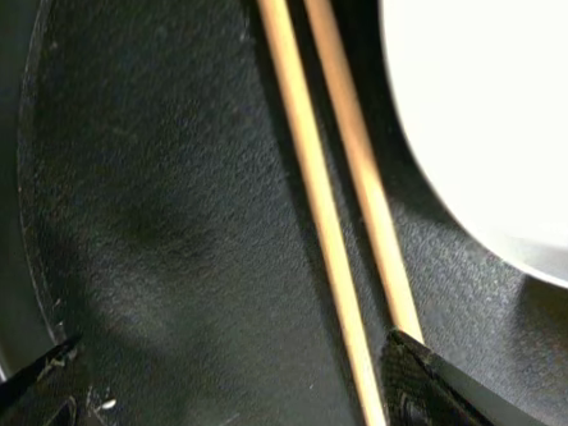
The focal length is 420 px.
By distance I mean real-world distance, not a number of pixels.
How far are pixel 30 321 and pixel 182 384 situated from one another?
0.184ft

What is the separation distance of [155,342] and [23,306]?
4.3 cm

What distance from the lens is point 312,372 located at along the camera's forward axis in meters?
0.153

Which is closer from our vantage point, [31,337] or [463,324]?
[31,337]

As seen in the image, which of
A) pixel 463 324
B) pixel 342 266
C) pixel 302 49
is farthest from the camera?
pixel 463 324

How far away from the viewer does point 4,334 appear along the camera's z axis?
116mm

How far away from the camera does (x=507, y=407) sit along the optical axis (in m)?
0.065

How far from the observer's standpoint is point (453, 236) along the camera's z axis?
14.3 centimetres

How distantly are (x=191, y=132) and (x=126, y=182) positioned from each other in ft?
0.081

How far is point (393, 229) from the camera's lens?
0.448 feet

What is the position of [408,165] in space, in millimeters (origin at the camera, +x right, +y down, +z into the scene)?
(38, -15, 132)

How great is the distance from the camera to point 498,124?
13.1 cm

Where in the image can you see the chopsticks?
(330,207)

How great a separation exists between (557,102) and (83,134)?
0.460 ft

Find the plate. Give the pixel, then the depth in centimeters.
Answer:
(521,105), 13.0 centimeters

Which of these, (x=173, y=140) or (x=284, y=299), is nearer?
(x=173, y=140)

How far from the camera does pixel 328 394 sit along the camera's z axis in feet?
0.517

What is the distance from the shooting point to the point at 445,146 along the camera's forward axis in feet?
0.412

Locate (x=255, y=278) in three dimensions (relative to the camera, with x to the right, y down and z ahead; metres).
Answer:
(-0.010, 0.021, 0.137)
